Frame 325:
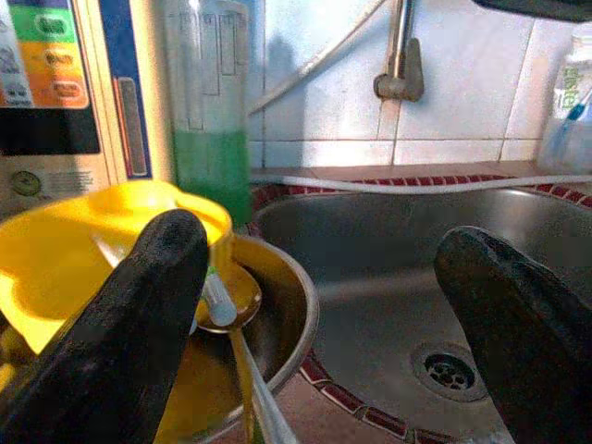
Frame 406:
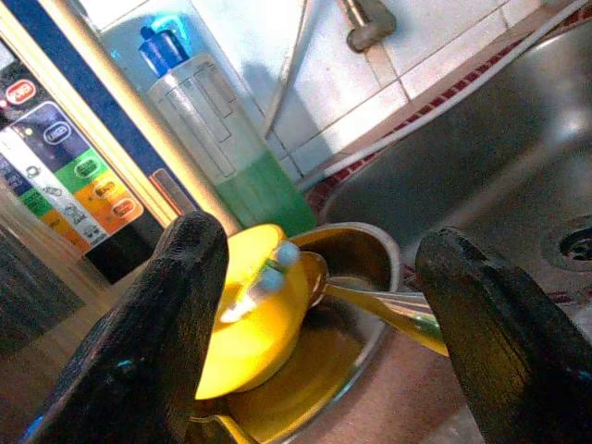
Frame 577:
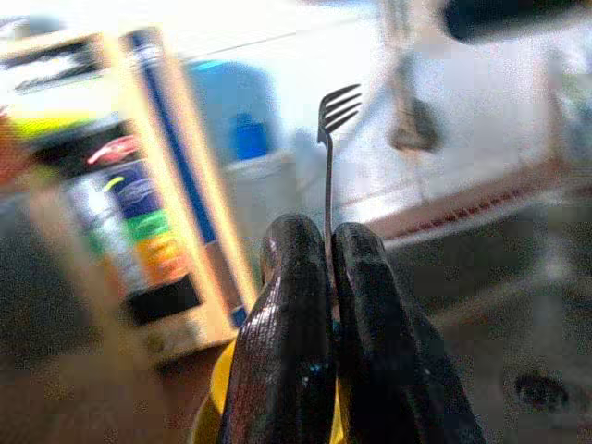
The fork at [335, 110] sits 49 centimetres from the camera.
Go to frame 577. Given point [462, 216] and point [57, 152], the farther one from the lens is point [462, 216].
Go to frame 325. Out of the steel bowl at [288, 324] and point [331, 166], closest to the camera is the steel bowl at [288, 324].
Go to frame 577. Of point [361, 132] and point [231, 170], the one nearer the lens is point [231, 170].
